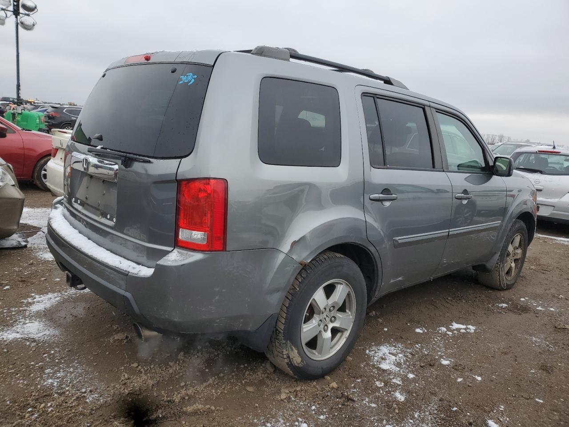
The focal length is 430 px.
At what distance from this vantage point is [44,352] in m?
2.75

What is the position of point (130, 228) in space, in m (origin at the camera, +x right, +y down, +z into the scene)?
(-0.82, 0.08, 2.26)

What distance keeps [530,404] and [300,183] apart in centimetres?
197

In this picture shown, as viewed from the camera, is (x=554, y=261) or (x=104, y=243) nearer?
(x=104, y=243)

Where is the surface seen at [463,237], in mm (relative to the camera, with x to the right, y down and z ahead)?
(1541, 208, 3660)

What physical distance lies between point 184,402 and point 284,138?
5.11ft

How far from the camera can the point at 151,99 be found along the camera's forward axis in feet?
7.58

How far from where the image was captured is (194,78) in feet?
7.13

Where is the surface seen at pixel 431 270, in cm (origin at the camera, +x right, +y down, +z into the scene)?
(121, 47, 350)

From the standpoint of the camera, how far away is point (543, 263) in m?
6.00

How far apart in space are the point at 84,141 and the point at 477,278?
4127 mm

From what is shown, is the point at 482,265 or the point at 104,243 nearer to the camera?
the point at 104,243

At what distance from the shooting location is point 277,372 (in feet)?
8.91

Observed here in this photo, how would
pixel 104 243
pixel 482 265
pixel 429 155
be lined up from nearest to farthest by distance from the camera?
pixel 104 243 → pixel 429 155 → pixel 482 265

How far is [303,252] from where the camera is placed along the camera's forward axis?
2318 millimetres

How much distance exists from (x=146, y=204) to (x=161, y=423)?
113cm

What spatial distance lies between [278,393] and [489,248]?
8.82 ft

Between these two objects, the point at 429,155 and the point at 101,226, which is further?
the point at 429,155

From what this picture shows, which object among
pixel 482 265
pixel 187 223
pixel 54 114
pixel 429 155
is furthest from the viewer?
pixel 54 114

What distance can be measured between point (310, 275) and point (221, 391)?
86cm

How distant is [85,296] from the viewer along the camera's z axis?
3639mm

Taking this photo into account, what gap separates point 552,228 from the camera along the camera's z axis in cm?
884

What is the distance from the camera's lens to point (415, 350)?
3.16m
